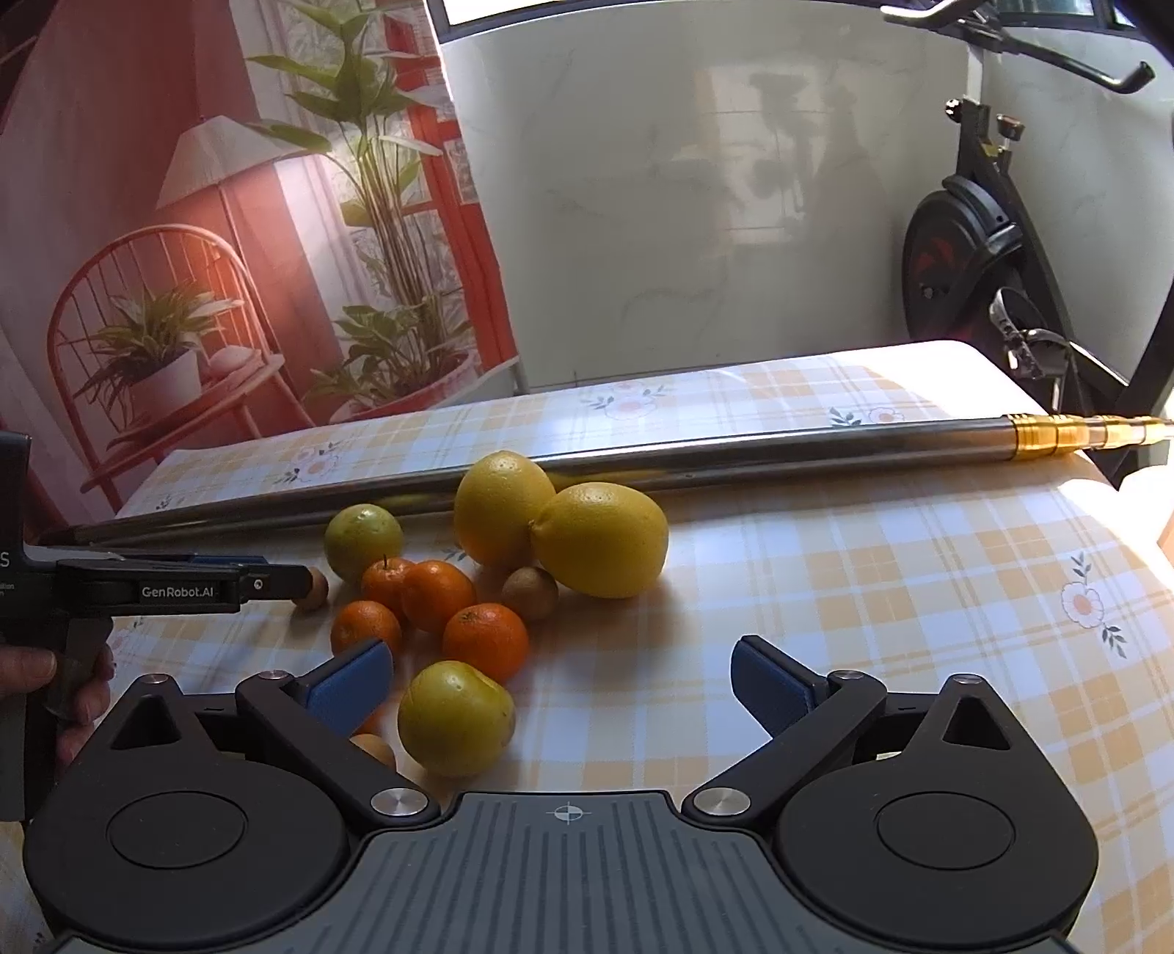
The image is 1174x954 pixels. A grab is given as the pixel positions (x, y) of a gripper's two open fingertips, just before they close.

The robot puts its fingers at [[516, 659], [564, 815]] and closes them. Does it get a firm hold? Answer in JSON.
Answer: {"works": false, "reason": "slips"}

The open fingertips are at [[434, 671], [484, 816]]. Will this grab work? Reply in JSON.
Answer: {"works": true}

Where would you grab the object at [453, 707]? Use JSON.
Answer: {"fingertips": [[382, 788], [538, 667]]}

